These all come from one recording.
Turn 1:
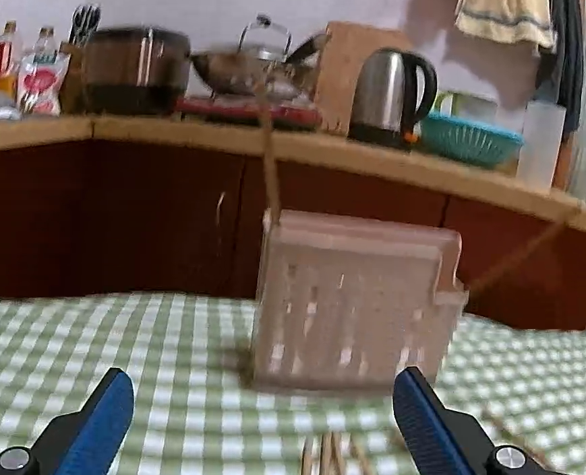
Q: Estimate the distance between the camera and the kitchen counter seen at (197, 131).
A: 745 millimeters
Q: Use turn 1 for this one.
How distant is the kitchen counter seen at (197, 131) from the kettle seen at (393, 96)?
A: 424 millimeters
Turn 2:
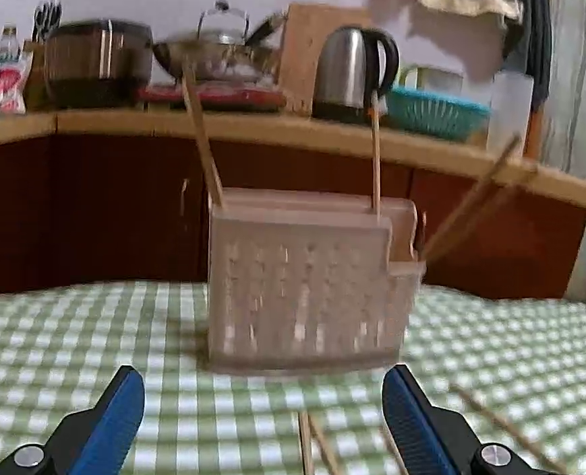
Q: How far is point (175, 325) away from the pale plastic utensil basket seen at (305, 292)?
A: 159 millimeters
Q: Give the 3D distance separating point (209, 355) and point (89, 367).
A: 108 millimeters
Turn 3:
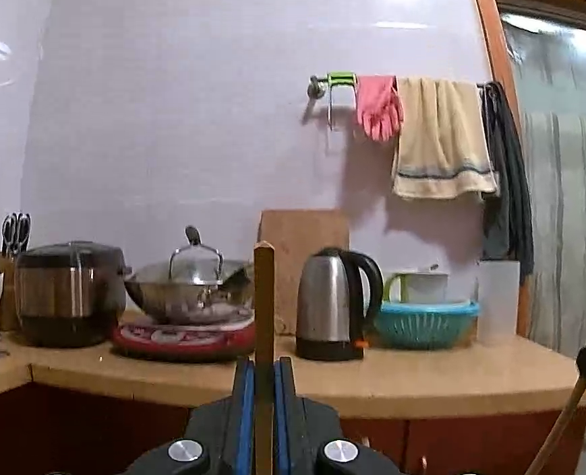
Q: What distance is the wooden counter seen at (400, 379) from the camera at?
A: 685 millimeters
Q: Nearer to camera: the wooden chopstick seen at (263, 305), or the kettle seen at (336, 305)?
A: The wooden chopstick
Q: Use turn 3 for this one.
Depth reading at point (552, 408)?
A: 562 millimeters
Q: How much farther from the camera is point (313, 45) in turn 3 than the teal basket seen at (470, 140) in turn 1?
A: 346 millimeters
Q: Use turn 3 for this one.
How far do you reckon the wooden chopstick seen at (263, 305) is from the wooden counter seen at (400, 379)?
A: 654 millimeters
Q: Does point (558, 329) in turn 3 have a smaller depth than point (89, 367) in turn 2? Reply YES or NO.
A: NO
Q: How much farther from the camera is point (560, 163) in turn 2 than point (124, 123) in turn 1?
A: 588 millimeters
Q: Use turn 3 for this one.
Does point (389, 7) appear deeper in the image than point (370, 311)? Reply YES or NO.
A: YES
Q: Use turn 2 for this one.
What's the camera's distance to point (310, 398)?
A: 325 millimeters
